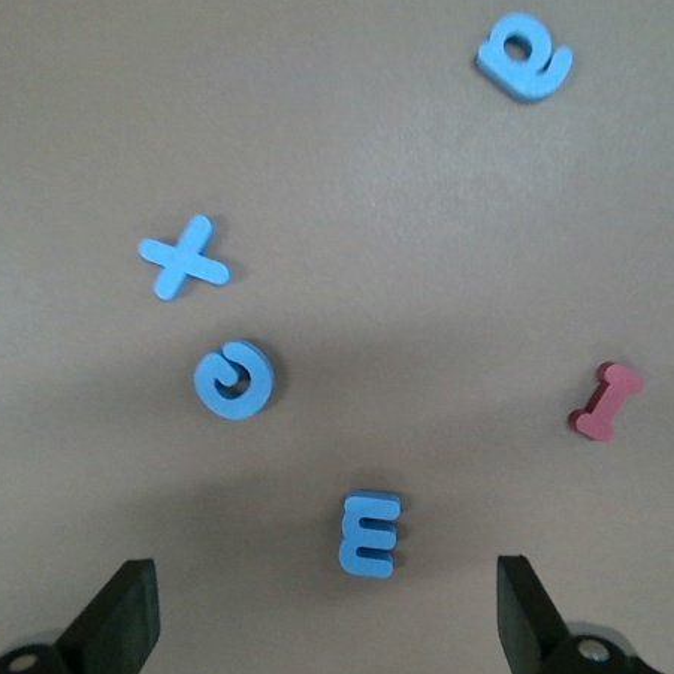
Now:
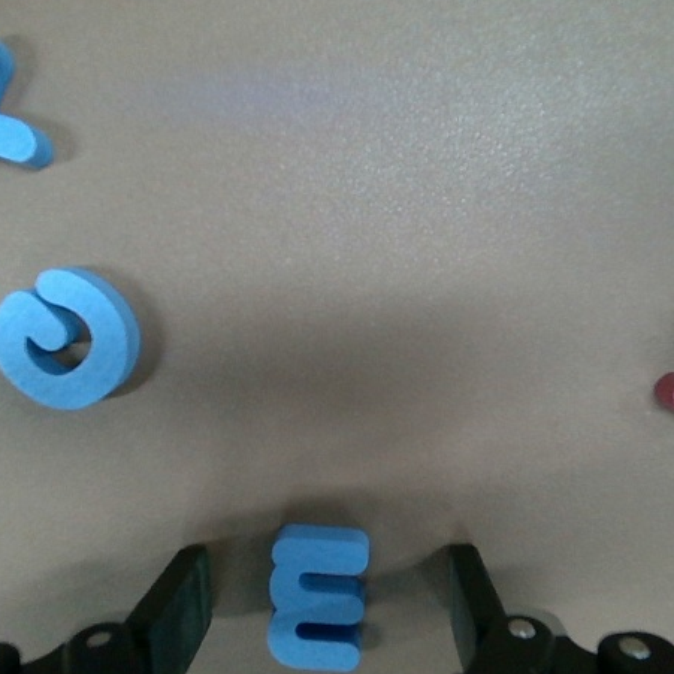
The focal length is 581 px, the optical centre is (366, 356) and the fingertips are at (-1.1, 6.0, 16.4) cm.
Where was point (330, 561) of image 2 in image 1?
[377, 511]
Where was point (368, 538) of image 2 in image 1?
[399, 499]
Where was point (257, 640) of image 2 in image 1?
[332, 554]
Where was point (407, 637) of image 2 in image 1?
[420, 560]
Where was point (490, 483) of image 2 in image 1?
[471, 470]
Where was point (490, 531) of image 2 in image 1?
[471, 498]
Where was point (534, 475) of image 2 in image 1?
[497, 466]
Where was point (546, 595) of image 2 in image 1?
[504, 538]
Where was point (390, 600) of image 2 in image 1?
[411, 536]
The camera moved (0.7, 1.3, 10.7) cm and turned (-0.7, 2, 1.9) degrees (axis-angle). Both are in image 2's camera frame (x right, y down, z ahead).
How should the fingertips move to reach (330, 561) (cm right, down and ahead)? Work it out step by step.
In image 1: (377, 511)
Lens distortion: small
Without the rotation = (377, 511) rotated by (0.7, -2, -1.9) degrees = (362, 503)
Shift in y = 503 - 561 = -58 px
Pixels from centre = 503 - 356 = 147 px
Depth = (focal length × move down - pixels from centre × move ahead) / shift = (581 × 1.3 - 147 × 10.7) / (-58) = (755.3 - 1572.9) / (-58) = -817.6 / (-58) = 14.1 cm
Right of the camera = (x - centre x) × depth / focal length = (330 - 366) × 14.1 / 581 = -0.9 cm
Down from the camera = (y - centre y) × depth / focal length = (561 - 356) × 14.1 / 581 = 5.0 cm
From the fingertips = (right, down, depth) - fingertips = (-0.9, 5.0, 14.1) - (-1.1, 6.0, 16.4) = (0.2, -1.0, -2.3) cm
Between the fingers? maybe
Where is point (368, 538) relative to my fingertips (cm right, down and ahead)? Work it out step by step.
In image 1: (399, 499)
Lens distortion: small
Without the rotation = (399, 499) rotated by (0.7, -2, -1.9) degrees = (383, 490)
Shift in y = 490 - 538 = -48 px
Pixels from centre = 490 - 356 = 134 px
Depth = (focal length × move down - pixels from centre × move ahead) / shift = (581 × 1.3 - 134 × 10.7) / (-48) = (755.3 - 1433.8) / (-48) = -678.5 / (-48) = 14.1 cm
Right of the camera = (x - centre x) × depth / focal length = (368 - 366) × 14.1 / 581 = 0.0 cm
Down from the camera = (y - centre y) × depth / focal length = (538 - 356) × 14.1 / 581 = 4.4 cm
From the fingertips = (right, down, depth) - fingertips = (0.0, 4.4, 14.1) - (-1.1, 6.0, 16.4) = (1.1, -1.6, -2.3) cm
Between the fingers? maybe
